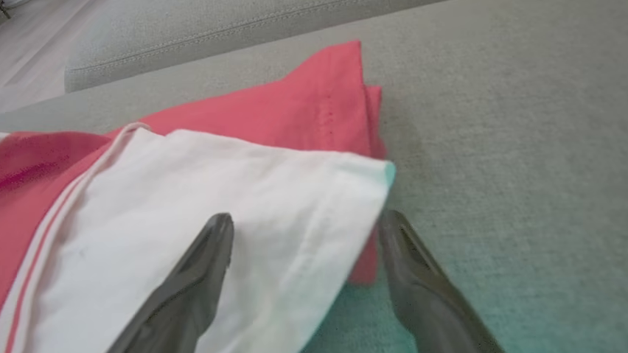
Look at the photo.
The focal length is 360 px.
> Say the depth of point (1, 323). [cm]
10.7cm from the camera.
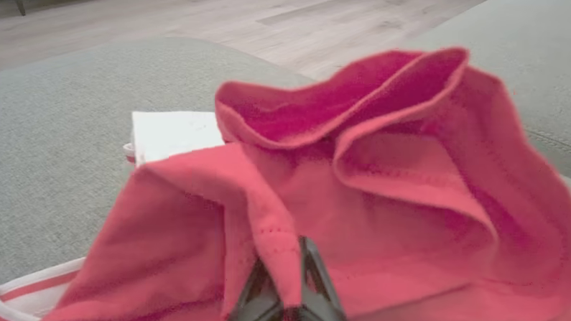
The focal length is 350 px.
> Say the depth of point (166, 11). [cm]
183.0cm from the camera.
